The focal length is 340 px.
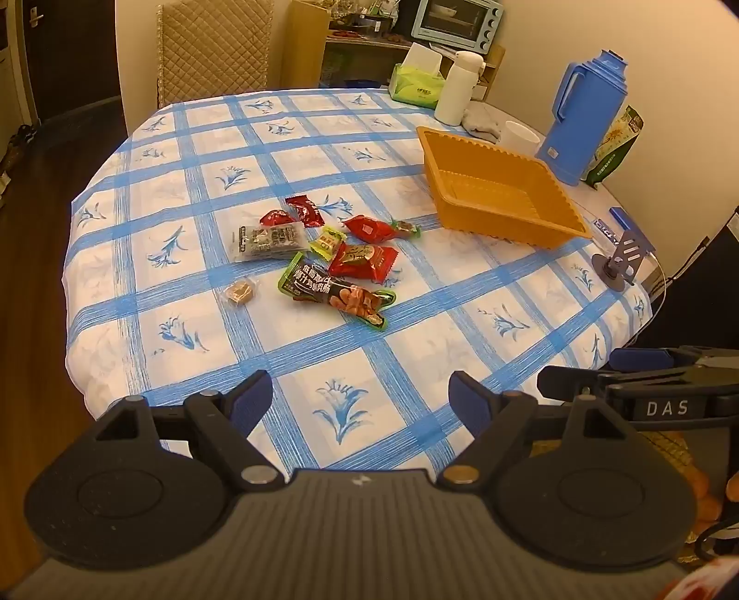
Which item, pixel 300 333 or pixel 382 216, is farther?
pixel 382 216

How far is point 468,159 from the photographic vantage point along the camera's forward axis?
0.56 m

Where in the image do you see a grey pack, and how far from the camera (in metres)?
[268, 241], 0.366 metres

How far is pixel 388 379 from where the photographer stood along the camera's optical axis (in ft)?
1.05

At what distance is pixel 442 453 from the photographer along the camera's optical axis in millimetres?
284

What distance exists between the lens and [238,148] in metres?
0.50

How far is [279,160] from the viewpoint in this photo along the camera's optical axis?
1.638ft

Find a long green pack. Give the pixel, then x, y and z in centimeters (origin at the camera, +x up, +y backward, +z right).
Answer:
(335, 293), at (-0.1, -33.4, -2.5)

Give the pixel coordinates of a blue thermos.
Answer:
(586,116)

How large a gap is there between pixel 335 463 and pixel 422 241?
0.30 m

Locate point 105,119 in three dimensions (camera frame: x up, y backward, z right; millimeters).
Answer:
(1293, -1801, -1911)

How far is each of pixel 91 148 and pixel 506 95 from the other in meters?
2.46

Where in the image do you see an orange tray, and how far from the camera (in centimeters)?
[501, 187], 58.9 centimeters

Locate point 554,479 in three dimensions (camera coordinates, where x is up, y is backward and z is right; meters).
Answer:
(-0.035, -0.050, 0.036)

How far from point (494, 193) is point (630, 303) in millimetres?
328

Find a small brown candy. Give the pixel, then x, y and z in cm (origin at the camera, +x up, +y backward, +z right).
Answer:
(238,292), at (0.0, -33.1, -12.3)

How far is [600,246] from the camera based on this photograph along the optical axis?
1.831 ft

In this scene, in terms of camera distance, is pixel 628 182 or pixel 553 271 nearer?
pixel 553 271

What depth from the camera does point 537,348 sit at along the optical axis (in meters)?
0.38

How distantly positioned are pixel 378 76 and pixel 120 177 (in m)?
1.50

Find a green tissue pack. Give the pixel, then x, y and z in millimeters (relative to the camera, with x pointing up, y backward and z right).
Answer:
(416, 86), at (500, -721, 135)

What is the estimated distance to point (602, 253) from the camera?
21.83 inches
